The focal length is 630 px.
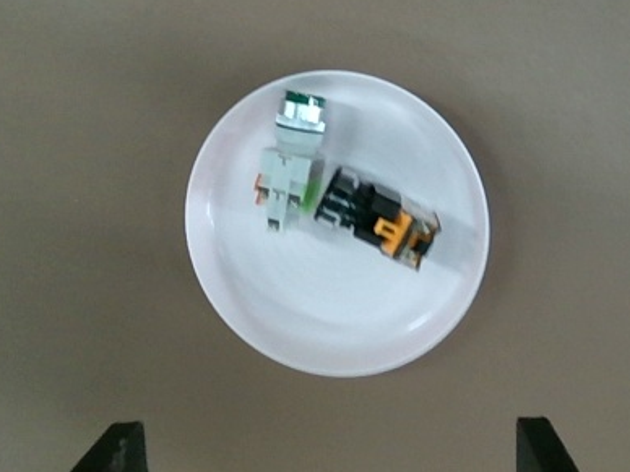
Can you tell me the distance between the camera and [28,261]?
0.45m

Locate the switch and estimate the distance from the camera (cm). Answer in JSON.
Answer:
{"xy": [293, 169], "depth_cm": 35.2}

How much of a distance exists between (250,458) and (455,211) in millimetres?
220

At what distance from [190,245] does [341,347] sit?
11.4 cm

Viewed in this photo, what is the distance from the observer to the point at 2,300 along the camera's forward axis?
463mm

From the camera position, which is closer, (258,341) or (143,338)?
(258,341)

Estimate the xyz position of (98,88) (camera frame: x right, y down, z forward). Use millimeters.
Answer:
(-138, -95, 412)

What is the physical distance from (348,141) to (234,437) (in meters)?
0.22

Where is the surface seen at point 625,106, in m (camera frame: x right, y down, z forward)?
(0.173, -0.072, 0.332)

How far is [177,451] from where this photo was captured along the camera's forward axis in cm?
45.2

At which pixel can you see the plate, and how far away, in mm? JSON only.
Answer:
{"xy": [336, 326], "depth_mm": 403}

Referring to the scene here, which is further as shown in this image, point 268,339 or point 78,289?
point 78,289

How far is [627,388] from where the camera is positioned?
364 mm

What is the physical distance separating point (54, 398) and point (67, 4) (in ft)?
0.89

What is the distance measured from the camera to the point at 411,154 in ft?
1.21

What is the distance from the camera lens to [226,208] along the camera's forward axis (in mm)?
403

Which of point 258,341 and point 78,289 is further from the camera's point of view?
point 78,289

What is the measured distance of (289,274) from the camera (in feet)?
1.33

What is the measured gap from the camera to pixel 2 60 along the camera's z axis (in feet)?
1.40
